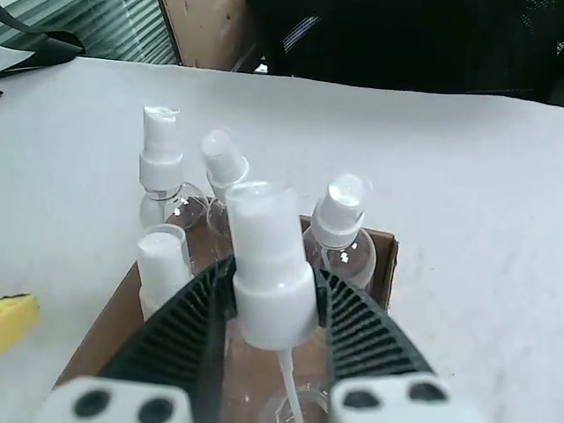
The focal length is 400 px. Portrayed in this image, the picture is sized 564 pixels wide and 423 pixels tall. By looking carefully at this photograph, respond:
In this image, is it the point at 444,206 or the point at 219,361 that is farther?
the point at 444,206

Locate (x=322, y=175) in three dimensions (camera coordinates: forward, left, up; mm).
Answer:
(395, -36, 36)

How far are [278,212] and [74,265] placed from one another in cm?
28.8

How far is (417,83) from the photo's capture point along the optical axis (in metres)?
0.56

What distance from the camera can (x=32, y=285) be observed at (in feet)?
1.07

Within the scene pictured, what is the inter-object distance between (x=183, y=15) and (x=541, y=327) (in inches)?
44.93

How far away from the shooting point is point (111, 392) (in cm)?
7.3

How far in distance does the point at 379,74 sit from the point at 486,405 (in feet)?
1.50

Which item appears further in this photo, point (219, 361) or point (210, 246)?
point (210, 246)

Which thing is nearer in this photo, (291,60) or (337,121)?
(337,121)

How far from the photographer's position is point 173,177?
0.21 meters

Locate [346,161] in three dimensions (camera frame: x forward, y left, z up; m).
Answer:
(0.407, -0.061, 0.051)

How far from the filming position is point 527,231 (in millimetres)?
337

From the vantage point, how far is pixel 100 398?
0.07 meters

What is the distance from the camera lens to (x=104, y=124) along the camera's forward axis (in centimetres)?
47.3

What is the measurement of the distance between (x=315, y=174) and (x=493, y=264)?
0.18m

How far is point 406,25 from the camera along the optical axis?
1.652 feet
